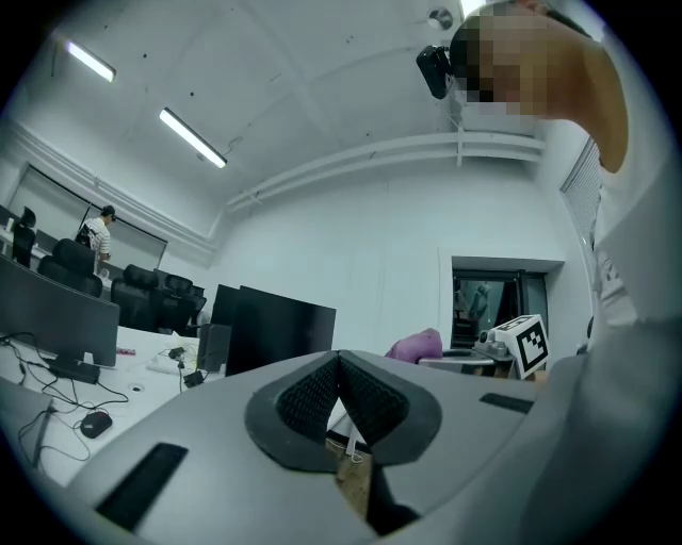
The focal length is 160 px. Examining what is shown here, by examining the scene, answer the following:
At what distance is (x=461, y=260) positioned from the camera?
1228 millimetres

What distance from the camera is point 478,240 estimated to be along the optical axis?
1.182 metres

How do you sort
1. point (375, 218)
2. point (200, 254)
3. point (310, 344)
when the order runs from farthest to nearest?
point (200, 254)
point (375, 218)
point (310, 344)

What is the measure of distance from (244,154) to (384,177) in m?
2.402

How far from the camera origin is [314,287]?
1.761 m

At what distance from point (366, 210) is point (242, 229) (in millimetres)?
2597

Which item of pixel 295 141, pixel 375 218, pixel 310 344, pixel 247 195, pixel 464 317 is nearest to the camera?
pixel 310 344

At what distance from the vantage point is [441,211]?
141.1cm

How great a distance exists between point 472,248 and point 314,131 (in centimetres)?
244.3

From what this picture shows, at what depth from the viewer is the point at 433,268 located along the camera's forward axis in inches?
50.55

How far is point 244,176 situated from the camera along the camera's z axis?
8.493 ft

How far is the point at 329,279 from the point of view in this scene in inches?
67.51

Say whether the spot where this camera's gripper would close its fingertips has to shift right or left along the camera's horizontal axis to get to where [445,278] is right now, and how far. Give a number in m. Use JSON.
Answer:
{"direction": "right", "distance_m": 0.866}

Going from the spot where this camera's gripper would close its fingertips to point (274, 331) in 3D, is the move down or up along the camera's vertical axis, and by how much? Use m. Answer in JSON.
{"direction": "down", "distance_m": 0.208}

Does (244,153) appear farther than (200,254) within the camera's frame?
No

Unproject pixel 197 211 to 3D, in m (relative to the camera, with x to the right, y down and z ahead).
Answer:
(-2.964, -1.284, 2.612)

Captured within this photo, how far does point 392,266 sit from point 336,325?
782mm

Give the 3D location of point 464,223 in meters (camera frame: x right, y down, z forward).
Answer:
(1.195, -0.475, 1.283)

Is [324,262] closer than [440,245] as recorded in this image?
No

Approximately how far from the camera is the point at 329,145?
2.030 metres

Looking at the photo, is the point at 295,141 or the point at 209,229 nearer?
the point at 295,141

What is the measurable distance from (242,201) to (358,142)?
2.362m

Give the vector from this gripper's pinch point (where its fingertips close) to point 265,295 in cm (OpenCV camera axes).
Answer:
(-31.6, 4.4, 52.9)

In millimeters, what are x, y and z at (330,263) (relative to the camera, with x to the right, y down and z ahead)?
(-93, -99, 1776)

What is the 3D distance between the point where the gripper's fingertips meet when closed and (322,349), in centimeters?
87.6

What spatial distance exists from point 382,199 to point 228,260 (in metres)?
2.975

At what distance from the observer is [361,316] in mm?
1446
